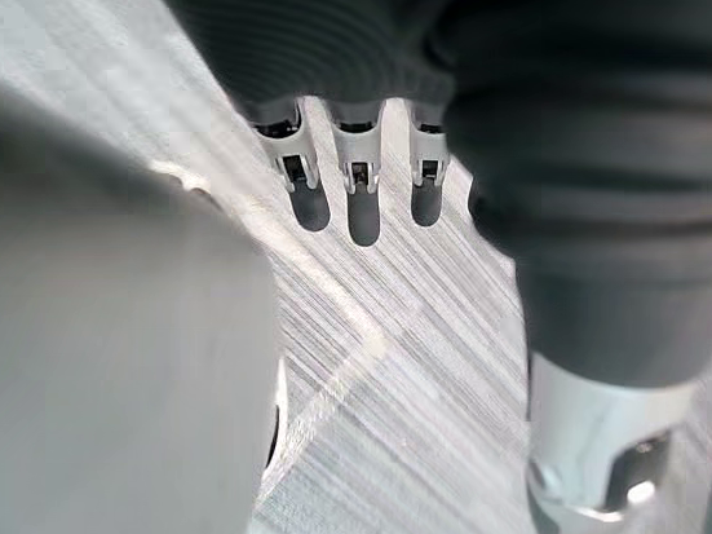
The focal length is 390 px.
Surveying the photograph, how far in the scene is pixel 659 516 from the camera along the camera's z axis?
0.839 meters

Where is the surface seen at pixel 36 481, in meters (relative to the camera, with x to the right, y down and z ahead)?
(-0.101, 0.068, 0.127)

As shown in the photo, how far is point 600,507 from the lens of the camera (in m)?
0.067

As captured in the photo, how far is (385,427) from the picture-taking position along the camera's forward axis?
1.951 feet

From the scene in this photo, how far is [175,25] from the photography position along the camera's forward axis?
1.834 feet

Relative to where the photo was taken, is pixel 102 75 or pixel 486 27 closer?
pixel 486 27

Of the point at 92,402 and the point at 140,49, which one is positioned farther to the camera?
the point at 140,49

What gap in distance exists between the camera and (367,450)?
1.889 feet

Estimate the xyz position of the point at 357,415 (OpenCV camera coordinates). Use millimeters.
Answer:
(3, 225, 578)

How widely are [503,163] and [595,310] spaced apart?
24mm

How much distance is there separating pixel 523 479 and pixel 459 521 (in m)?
0.162

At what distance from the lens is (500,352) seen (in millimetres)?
715

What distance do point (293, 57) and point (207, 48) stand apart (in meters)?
0.016

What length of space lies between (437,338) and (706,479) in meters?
0.972

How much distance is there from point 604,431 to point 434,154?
91 millimetres

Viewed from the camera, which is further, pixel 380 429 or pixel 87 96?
pixel 380 429

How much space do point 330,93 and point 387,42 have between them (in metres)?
0.021

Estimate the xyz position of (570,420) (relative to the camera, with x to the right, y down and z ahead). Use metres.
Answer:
(0.036, 0.025, 0.061)

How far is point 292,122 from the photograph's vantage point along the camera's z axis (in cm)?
10.5

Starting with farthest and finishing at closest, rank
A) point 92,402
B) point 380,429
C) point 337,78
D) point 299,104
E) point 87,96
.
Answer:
point 380,429 > point 87,96 > point 92,402 > point 299,104 > point 337,78

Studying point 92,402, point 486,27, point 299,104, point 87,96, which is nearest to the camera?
point 486,27

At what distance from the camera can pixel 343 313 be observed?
596mm

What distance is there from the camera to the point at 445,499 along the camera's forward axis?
61.6cm
